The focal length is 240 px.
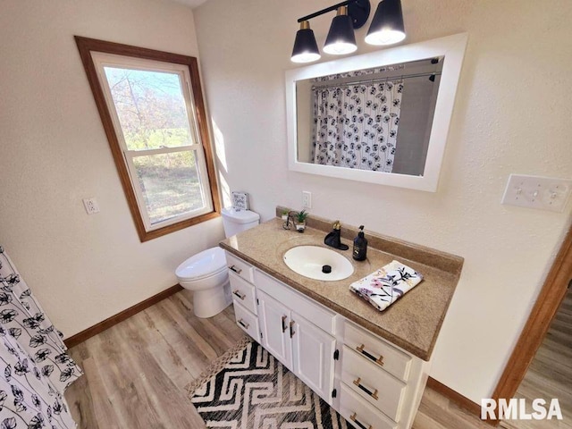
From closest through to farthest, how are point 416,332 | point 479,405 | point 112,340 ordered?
1. point 416,332
2. point 479,405
3. point 112,340

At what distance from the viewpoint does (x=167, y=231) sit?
2.08 metres

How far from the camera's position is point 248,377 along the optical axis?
1494 millimetres

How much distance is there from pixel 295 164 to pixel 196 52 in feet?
4.39

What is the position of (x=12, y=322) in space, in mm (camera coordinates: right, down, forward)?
(-1413, 557, 1225)

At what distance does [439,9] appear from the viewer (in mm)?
889

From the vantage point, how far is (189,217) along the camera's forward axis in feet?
7.32

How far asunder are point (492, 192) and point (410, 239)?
15.4 inches

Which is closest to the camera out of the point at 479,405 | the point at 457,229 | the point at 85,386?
the point at 457,229

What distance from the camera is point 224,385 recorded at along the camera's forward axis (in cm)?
145

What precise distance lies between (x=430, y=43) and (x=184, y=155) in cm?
187

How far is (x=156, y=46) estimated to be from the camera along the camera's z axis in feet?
5.68

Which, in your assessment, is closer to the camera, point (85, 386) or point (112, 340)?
point (85, 386)

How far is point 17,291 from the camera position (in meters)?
1.30

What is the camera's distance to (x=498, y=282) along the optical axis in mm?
1032

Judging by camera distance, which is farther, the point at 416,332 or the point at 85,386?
the point at 85,386

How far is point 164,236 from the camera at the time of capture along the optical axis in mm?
2078

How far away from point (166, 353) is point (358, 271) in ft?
4.92

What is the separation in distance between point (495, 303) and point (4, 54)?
2725 millimetres

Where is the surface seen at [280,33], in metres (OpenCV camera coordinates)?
(-0.03, -1.04, 1.36)

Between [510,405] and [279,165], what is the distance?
184cm

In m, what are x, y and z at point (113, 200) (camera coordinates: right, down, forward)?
(-1.27, -0.10, 1.75)

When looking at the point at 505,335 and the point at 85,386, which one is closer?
the point at 505,335
